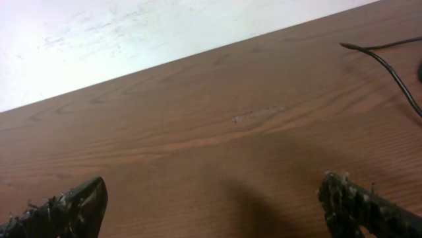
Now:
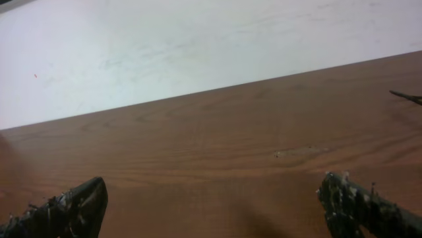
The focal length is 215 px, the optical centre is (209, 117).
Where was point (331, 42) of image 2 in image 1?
[286, 0]
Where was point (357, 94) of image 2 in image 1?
[312, 51]
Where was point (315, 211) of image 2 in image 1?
[271, 170]
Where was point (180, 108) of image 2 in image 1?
[138, 85]
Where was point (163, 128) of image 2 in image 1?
[119, 107]
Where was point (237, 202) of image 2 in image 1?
[196, 172]
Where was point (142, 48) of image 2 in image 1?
[85, 21]
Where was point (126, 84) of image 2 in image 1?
[75, 64]
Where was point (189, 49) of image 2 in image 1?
[139, 18]
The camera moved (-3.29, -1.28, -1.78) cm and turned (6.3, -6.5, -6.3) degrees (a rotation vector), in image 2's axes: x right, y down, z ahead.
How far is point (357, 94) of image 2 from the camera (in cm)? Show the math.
Match in image 1: (312, 51)
Lens distortion: small
Without the rotation = (312, 51) rotated by (-6.3, 6.5, 6.3) degrees = (346, 86)
Shift in x = 346 - 357 = -11 px
Pixels from centre = 346 - 209 = 137 px
Depth = (focal length * move right - pixels from centre * move ahead) / shift = (215 * (-3.29) - 137 * (-1.78)) / (-11) = (-707.35 - (-243.86)) / (-11) = -463.49 / (-11) = 42.1 cm
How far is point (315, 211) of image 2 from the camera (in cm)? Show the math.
Match in image 1: (271, 170)
Lens distortion: small
Without the rotation = (271, 170) rotated by (-6.3, 6.5, 6.3) degrees = (293, 207)
Shift in x = 293 - 315 = -22 px
Pixels from centre = 293 - 209 = 84 px
Depth = (focal length * move right - pixels from centre * move ahead) / shift = (215 * (-3.29) - 84 * (-1.78)) / (-22) = (-707.35 - (-149.52)) / (-22) = -557.83 / (-22) = 25.4 cm
